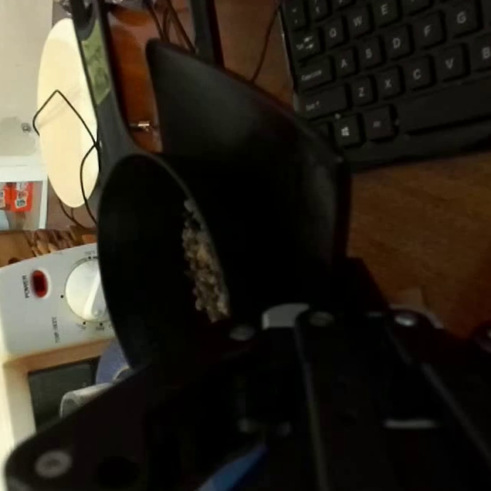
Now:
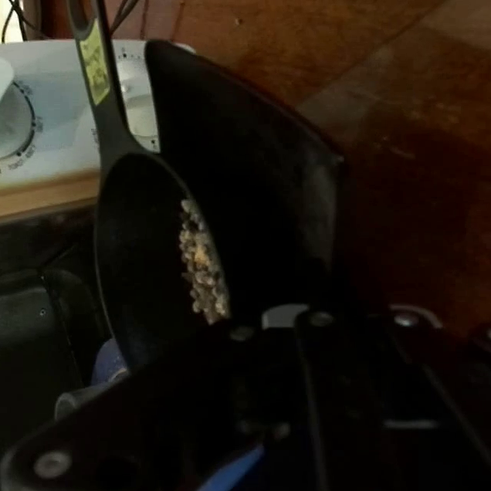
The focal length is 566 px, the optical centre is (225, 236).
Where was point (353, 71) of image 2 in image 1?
hidden
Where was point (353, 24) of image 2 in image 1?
hidden
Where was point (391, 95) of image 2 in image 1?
hidden
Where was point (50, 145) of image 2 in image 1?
hidden
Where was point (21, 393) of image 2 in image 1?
hidden
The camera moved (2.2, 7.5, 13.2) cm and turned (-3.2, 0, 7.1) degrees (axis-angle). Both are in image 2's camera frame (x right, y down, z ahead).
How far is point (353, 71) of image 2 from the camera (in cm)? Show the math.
Match in image 1: hidden, so can't triangulate
Estimated depth ≈ 25.2 cm
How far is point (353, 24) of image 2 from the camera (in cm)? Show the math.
Match in image 1: hidden, so can't triangulate
Estimated depth ≈ 24.7 cm
